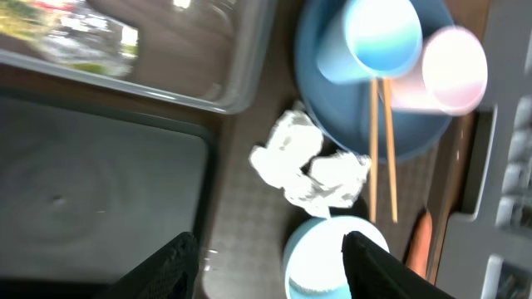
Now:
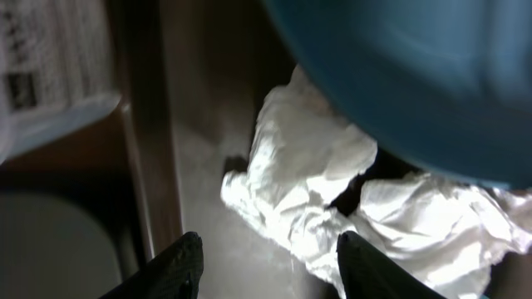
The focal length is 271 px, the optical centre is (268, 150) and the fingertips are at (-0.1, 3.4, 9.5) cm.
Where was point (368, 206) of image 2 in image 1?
[314, 169]
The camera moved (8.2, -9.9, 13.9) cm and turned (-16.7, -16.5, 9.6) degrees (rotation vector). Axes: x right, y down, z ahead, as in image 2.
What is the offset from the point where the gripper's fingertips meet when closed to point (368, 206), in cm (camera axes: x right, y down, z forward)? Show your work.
Match in image 1: (314, 169)
Lens distortion: small
Without the rotation = (314, 169) rotated by (16.7, 16.5, -9.6) degrees = (400, 70)
Disparity in y = 70 - 206 = -136 px
Pixels from centre = 70 - 150 = -80 px
Depth = (focal length * move down - pixels from centre * move ahead) / disparity = (271 * (-9.9) - (-80) * 13.9) / (-136) = (-2682.9 - (-1112)) / (-136) = -1570.9 / (-136) = 11.6 cm
Right of the camera = (x - centre x) * depth / focal length = (368 - 268) * 11.6 / 271 = 4.3 cm
Down from the camera = (y - centre y) * depth / focal length = (206 - 150) * 11.6 / 271 = 2.4 cm
Offset = (right, down, depth) - fingertips = (4.3, 2.4, 11.6) - (-0.1, 3.4, 9.5) = (4.4, -1.0, 2.1) cm
Between the fingers? no
